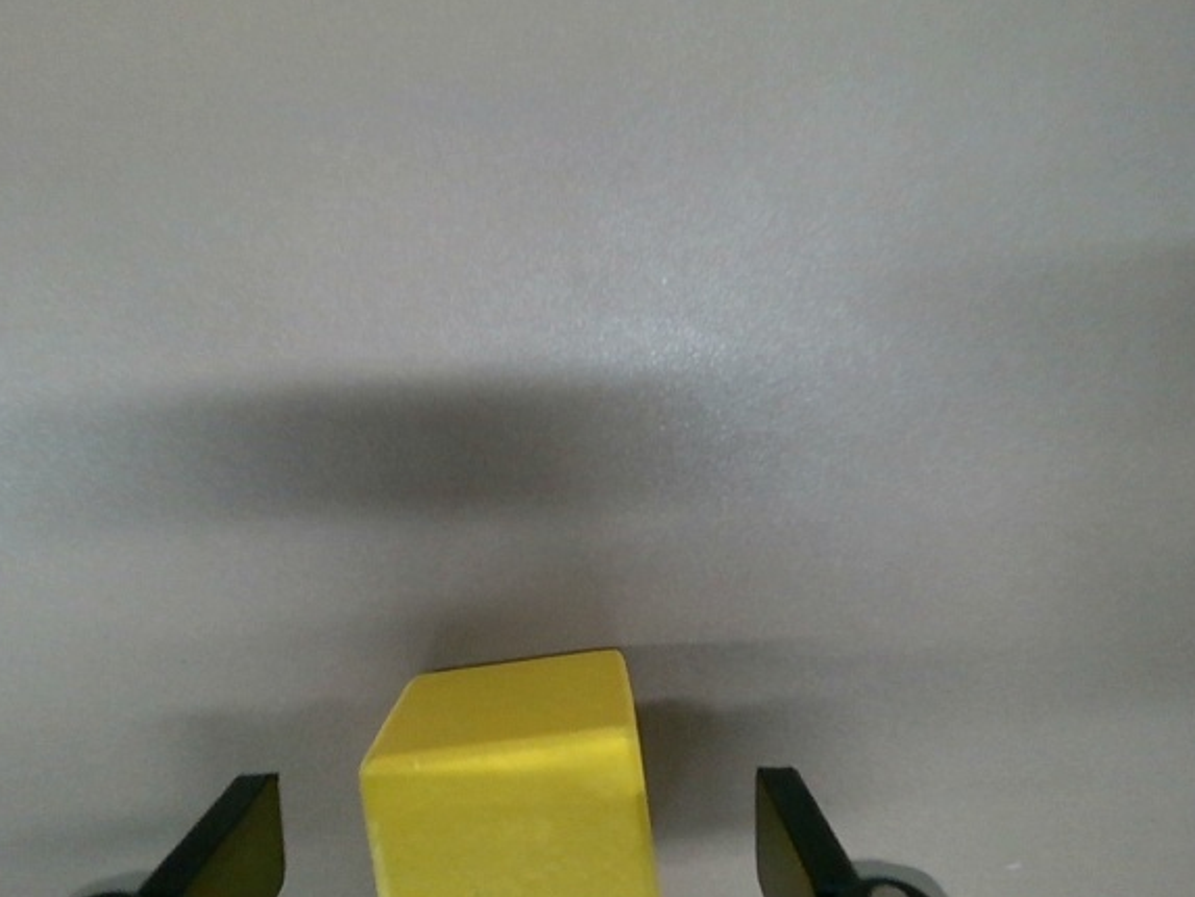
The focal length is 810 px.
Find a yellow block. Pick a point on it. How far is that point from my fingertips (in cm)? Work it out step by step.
Where the fingertips would meet: pixel (519, 785), depth ≈ 16.4 cm
Yellow block: pixel (499, 774), depth ≈ 13.8 cm
Forward = object depth - fingertip depth = 13.8 - 16.4 = -2.6 cm
Right of the fingertips ≈ -0.2 cm
Down from the fingertips ≈ -1.1 cm
Total distance = sqrt(forward^2 + right^2 + down^2) = sqrt((-2.6)^2 + (-0.2)^2 + (-1.1)^2) = 2.8 cm
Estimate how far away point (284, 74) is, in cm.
17.0
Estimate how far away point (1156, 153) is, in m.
0.17
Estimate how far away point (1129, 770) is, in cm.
18.8
